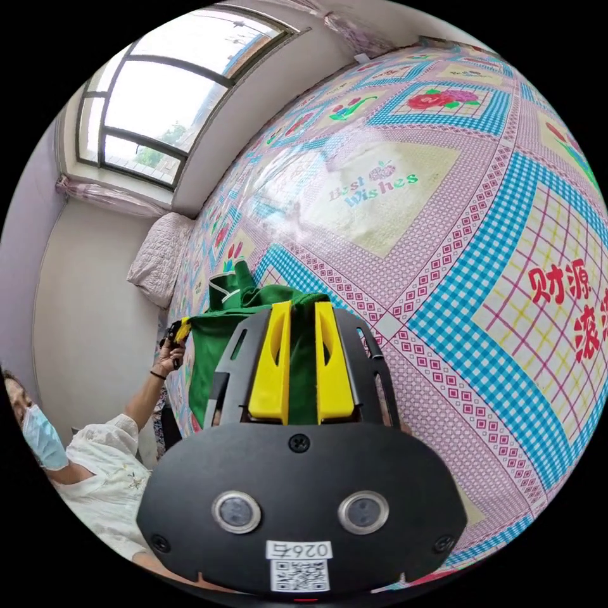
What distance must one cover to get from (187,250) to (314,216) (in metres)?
2.075

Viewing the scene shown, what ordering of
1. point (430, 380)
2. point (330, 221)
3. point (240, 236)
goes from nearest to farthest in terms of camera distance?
1. point (430, 380)
2. point (330, 221)
3. point (240, 236)

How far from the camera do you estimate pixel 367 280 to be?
19.0 centimetres

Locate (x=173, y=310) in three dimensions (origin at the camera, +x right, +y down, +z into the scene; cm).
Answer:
(-136.4, 2.7, 152.8)

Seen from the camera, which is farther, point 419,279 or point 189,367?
point 189,367

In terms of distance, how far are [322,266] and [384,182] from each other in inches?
5.95

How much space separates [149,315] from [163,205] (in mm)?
1701

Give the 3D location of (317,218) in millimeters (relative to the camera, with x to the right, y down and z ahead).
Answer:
(18, -149, 274)

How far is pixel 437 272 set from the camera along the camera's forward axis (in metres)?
0.137

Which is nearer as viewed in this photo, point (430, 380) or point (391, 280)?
point (430, 380)

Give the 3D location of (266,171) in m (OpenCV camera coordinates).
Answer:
(-0.147, -0.504, 0.534)

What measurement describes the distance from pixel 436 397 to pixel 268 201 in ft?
1.772

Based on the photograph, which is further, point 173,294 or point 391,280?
point 173,294

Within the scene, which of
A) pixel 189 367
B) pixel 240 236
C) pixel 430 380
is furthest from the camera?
pixel 189 367

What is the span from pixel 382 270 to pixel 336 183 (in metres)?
0.195

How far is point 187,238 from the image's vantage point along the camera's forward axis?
2027 millimetres

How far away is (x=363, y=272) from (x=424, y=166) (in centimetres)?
17.0

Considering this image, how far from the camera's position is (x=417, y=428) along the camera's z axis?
0.118m

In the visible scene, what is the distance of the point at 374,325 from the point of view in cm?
17.4

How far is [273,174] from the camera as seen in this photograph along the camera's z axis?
476 mm

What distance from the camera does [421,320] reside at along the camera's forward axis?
0.464 feet

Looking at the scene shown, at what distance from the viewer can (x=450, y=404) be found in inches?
4.13

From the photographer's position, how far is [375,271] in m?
0.186
